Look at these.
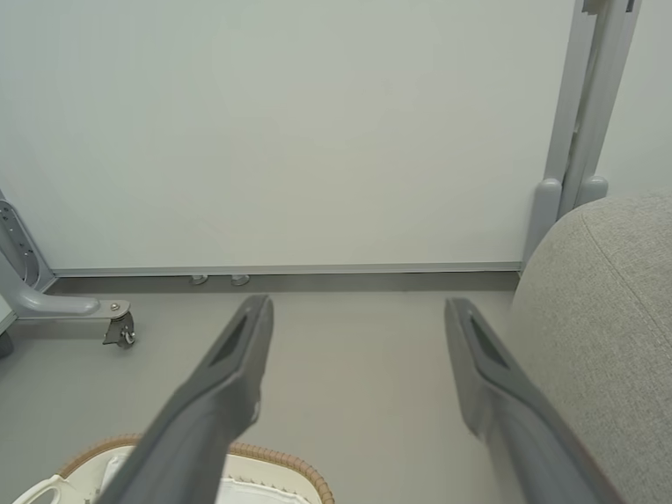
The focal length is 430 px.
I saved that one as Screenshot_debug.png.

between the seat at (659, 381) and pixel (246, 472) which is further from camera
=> Pixel (246, 472)
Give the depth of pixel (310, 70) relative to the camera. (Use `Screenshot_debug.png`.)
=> Roughly 63.2 cm
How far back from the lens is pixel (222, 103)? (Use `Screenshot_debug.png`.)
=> Roughly 67.1 cm
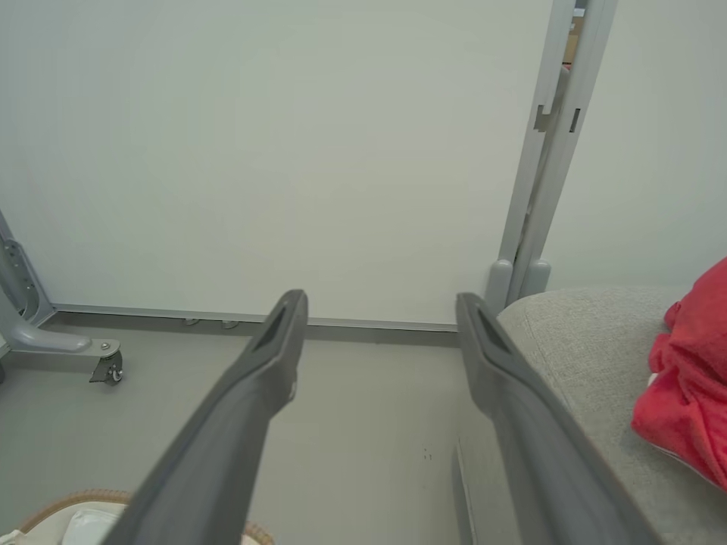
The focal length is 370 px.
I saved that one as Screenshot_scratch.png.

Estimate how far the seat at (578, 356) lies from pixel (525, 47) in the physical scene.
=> Roughly 43.8 cm
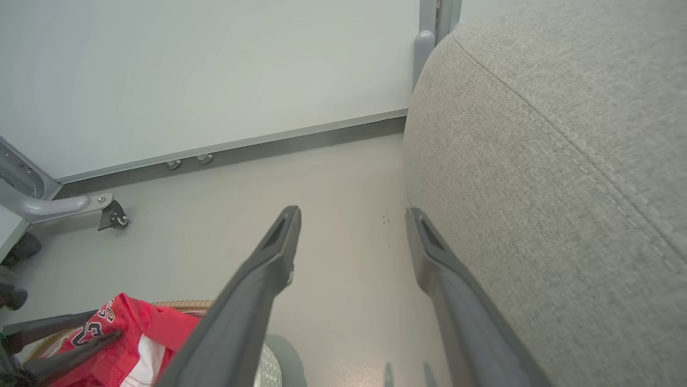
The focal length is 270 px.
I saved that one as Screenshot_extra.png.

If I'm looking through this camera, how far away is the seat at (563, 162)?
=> Roughly 13.7 cm
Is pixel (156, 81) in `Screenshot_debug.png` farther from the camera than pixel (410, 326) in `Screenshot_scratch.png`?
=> Nope
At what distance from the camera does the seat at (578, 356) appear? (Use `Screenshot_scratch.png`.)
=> Roughly 32.9 cm
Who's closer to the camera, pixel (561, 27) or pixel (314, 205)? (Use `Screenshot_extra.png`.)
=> Pixel (561, 27)
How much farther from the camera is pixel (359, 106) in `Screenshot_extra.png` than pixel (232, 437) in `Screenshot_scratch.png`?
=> 53.2 cm
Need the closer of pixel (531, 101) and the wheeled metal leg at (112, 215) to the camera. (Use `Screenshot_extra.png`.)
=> Pixel (531, 101)
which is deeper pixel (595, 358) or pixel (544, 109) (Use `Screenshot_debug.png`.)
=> Pixel (544, 109)
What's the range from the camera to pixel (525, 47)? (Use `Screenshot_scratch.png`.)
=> Roughly 51.6 cm
